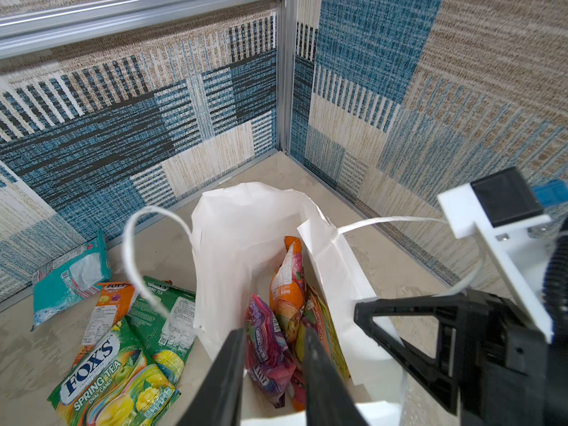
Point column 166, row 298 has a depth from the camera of 42.5 cm.
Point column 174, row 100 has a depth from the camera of 47.5 cm.
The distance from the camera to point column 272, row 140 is 74.8 cm.
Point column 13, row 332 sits 41.5 cm from the camera.
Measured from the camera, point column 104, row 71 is 37.0 cm away.
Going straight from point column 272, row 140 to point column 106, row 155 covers 44.3 cm.
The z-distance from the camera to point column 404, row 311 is 19.4 cm.
